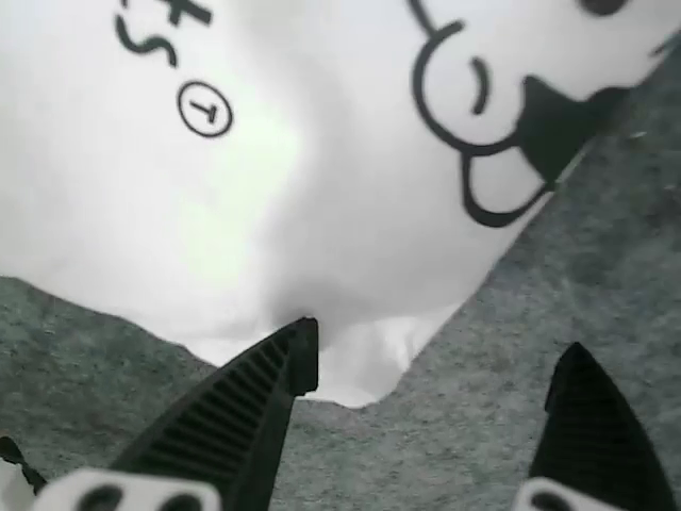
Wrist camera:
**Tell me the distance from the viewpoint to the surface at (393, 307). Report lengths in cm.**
I'd estimate 15.4 cm.

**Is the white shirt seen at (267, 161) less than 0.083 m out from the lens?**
No.

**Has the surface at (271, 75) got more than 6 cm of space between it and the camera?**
Yes.

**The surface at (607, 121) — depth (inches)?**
Roughly 4.8 in.

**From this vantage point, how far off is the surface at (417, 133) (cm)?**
Maybe 12.2 cm.

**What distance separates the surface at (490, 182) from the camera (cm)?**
Somewhere near 13.0 cm.

